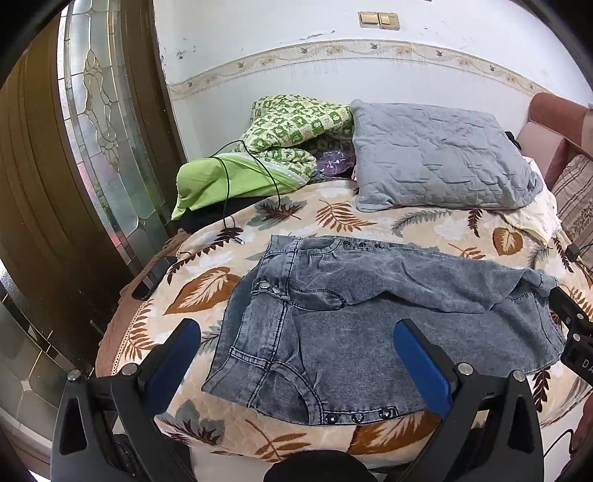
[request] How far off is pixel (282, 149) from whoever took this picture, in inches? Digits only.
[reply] 25.4
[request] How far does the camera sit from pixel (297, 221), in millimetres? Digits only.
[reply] 587
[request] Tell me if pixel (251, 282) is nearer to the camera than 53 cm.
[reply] yes
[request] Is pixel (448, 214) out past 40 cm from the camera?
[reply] yes
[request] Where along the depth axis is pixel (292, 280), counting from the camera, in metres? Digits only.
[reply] 0.380
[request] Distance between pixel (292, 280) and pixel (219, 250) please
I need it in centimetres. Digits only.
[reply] 23.1
